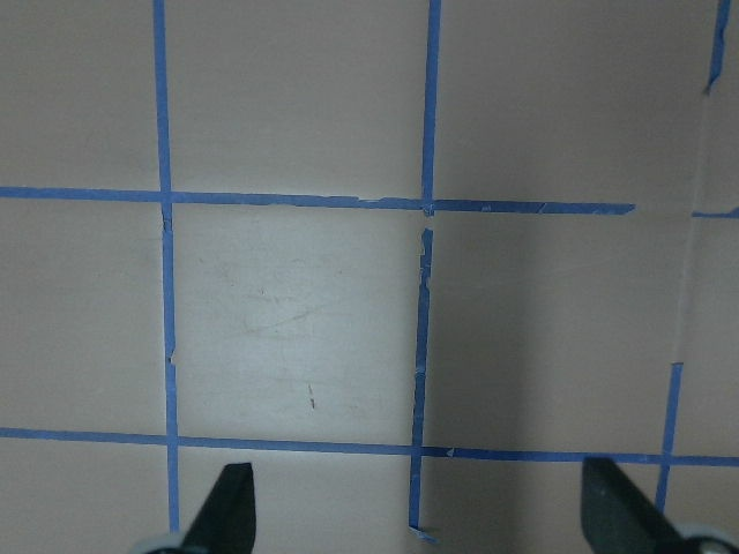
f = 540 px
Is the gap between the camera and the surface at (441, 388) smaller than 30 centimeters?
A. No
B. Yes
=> A. No
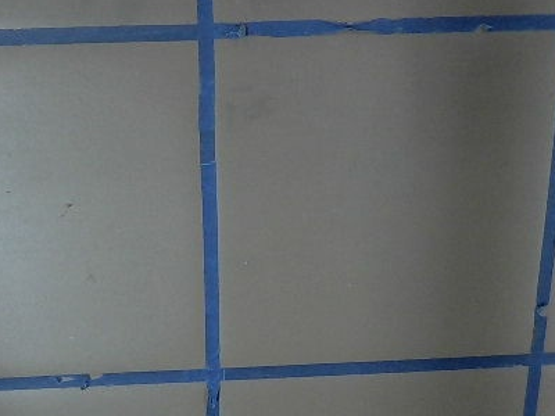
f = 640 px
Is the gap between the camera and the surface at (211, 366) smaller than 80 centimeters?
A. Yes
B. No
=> A. Yes
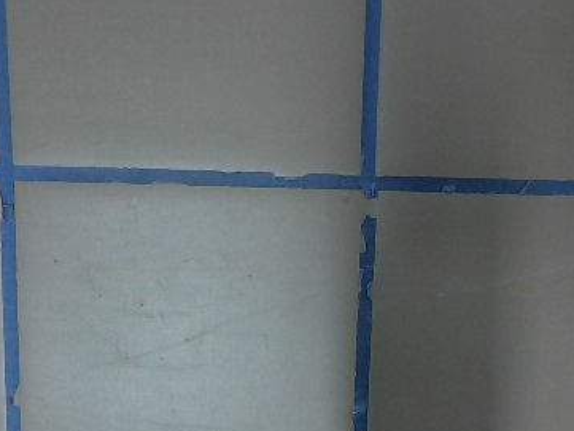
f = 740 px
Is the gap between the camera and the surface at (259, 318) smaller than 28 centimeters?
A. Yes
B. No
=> B. No
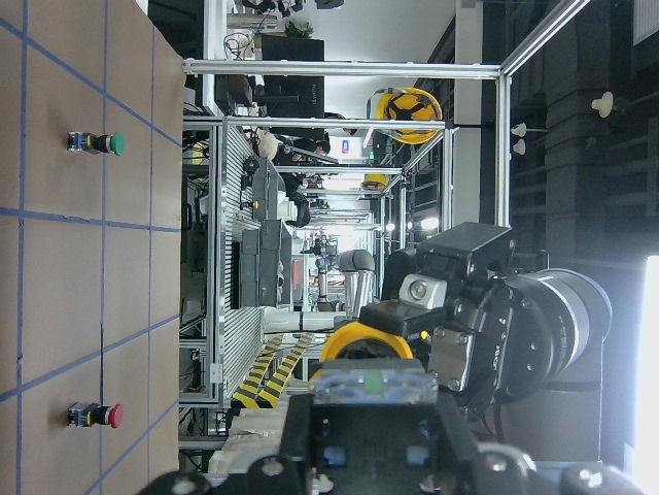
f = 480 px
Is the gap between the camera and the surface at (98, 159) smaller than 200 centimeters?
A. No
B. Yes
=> B. Yes
